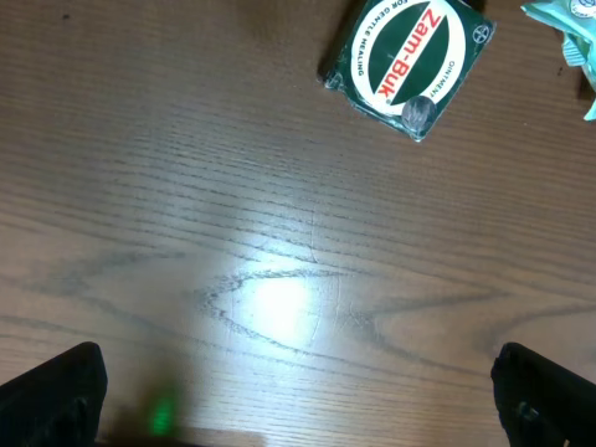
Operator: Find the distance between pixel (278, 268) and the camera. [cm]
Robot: 26.8 centimeters.
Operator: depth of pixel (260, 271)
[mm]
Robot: 269 millimeters.
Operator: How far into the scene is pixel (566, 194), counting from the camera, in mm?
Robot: 252 millimeters.
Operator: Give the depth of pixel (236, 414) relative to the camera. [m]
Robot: 0.328 meters.
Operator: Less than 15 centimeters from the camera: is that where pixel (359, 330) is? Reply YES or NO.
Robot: NO.
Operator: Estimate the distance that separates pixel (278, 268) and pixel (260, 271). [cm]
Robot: 1.3 centimeters.
